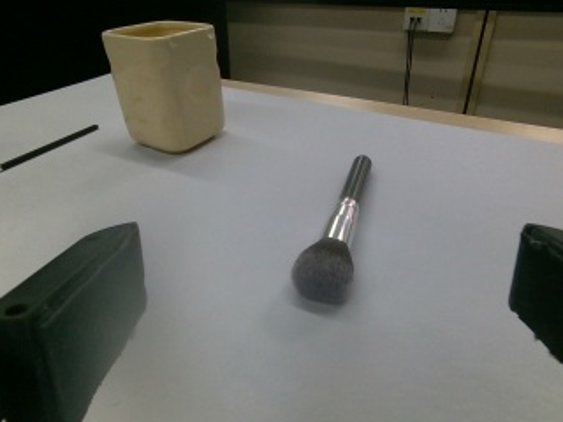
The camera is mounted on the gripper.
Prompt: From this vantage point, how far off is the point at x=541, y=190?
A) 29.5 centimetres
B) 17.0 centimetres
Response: A) 29.5 centimetres

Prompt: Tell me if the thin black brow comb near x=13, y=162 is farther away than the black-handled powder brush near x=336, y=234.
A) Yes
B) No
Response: A) Yes

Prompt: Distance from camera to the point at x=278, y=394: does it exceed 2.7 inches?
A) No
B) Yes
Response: B) Yes

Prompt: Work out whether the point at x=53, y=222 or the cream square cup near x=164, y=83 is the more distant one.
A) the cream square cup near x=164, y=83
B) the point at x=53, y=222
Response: A) the cream square cup near x=164, y=83

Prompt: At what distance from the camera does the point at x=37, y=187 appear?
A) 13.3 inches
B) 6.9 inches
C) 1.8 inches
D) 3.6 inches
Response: A) 13.3 inches

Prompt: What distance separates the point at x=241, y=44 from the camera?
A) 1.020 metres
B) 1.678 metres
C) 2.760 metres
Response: B) 1.678 metres

